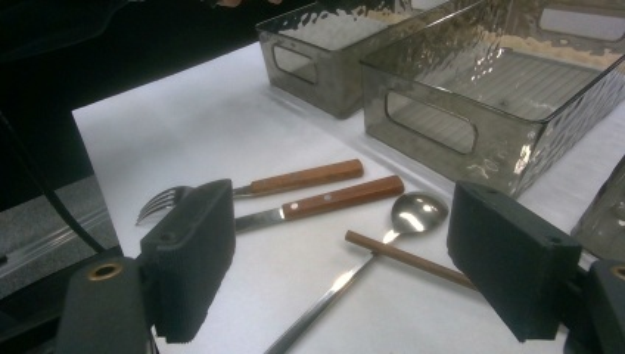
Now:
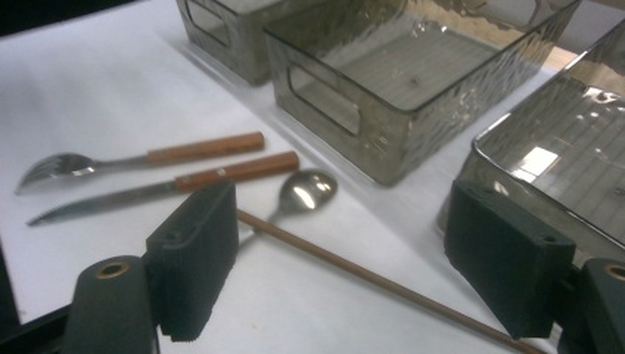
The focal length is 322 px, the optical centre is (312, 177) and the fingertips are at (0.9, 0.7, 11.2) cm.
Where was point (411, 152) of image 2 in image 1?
[532, 167]
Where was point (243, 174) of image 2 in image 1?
[350, 199]
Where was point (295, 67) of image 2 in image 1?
[393, 93]
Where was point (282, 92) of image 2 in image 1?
[374, 120]
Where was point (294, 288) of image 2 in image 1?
[425, 312]
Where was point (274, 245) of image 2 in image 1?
[396, 268]
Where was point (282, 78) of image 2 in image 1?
[376, 107]
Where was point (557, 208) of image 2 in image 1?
out of view
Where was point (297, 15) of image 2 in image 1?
[388, 47]
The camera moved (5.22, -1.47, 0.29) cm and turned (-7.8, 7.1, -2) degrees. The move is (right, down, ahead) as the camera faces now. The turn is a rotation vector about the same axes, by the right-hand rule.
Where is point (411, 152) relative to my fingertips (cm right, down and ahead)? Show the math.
In image 1: (532, 167)
Lens distortion: small
Corrected for the turn = (532, 167) rotated by (7.8, -7.1, 2) degrees = (481, 132)
Shift in x = 481 − 411 = 70 px
Pixels from centre = 481 − 312 = 169 px
Depth = (focal length × move right − pixels from centre × move ahead) / shift = (322 × 5.22 − 169 × 0.29) / 70 = (1680.84 − 49.01) / 70 = 1631.83 / 70 = 23.3 cm
Right of the camera = (x − centre x) × depth / focal length = (411 − 312) × 23.3 / 322 = 7.2 cm
Down from the camera = (y − centre y) × depth / focal length = (152 − 177) × 23.3 / 322 = -1.8 cm
Offset = (right, down, depth) − fingertips = (7.2, -1.8, 23.3) − (0.9, 0.7, 11.2) = (6.3, -2.5, 12.1) cm
Between the fingers? no
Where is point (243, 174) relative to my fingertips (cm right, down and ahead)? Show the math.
In image 1: (350, 199)
Lens distortion: small
Corrected for the turn = (350, 199) rotated by (7.8, -7.1, 2) degrees = (310, 156)
Shift in x = 310 − 243 = 67 px
Pixels from centre = 310 − 312 = -2 px
Depth = (focal length × move right − pixels from centre × move ahead) / shift = (322 × 5.22 − (-2) × 0.29) / 67 = (1680.84 − (-0.58)) / 67 = 1681.42 / 67 = 25.1 cm
Right of the camera = (x − centre x) × depth / focal length = (243 − 312) × 25.1 / 322 = -5.4 cm
Down from the camera = (y − centre y) × depth / focal length = (174 − 177) × 25.1 / 322 = -0.2 cm
Offset = (right, down, depth) − fingertips = (-5.4, -0.2, 25.1) − (0.9, 0.7, 11.2) = (-6.3, -0.9, 13.9) cm
Between the fingers? no
